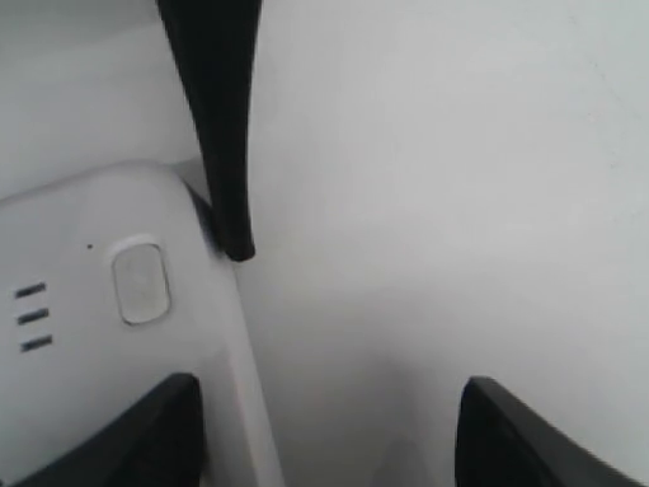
Q1. How do I reposition the tool tip sideways and up or down so it's aimed at the strip at (x=32, y=290)?
[A] right 63 mm, up 24 mm [B] left 63 mm, down 24 mm [C] left 63 mm, up 24 mm [D] right 63 mm, down 24 mm
A1. C

Q2. Looking down the gripper's axis, how far ahead of the tips is the strip at (x=32, y=290)?
[A] 25 mm [B] 39 mm
A2. A

